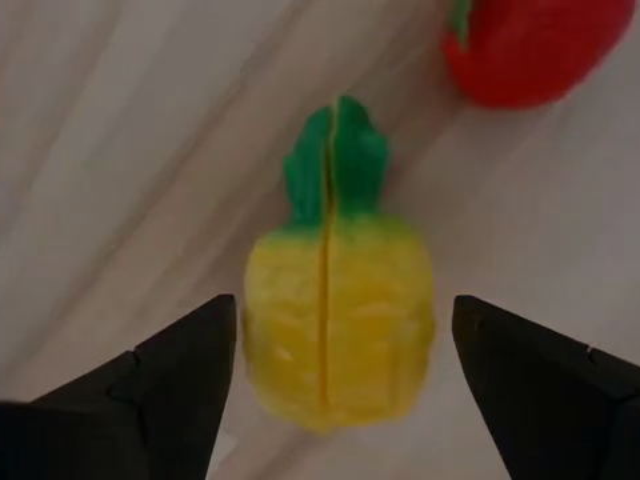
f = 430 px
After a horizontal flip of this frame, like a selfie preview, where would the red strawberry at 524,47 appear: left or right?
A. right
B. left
B

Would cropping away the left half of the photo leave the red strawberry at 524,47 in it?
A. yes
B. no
A

